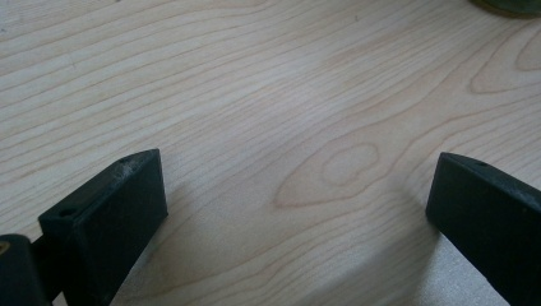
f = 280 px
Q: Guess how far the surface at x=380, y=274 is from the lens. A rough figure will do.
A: 3 in
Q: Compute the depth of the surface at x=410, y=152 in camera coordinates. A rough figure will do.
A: 4 in
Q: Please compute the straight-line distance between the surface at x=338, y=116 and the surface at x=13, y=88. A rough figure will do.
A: 6 in
